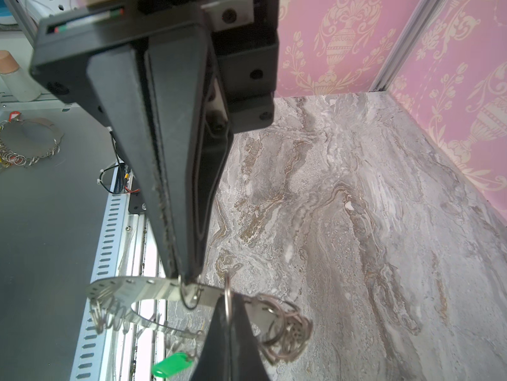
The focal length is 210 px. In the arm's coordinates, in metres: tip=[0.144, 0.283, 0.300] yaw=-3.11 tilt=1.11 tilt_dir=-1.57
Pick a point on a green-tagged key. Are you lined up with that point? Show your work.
Green-tagged key: at (179, 361)
Where the gripper would land, going straight down: (216, 342)
Gap right in the picture ≈ -0.054 m
Gap up in the picture ≈ -0.021 m
Picture right, in the arm's axes = (cos(yaw), sin(yaw)) = (cos(-3.11), sin(-3.11)) = (-1.000, -0.032)
Picture up, in the arm's axes = (-sin(yaw), cos(yaw)) = (0.032, -1.000)
Move = gap right × picture right + gap up × picture up = -0.054 × (-1.000, -0.032) + (-0.021) × (0.032, -1.000) = (0.053, 0.023) m
Goal = tip + move = (0.144, 0.283) + (0.053, 0.023) = (0.197, 0.306) m
Length of the move = √(0.053² + 0.023²) = 0.058 m
Lined up (within 0.02 m)? 0.058 ≥ 0.02, so no
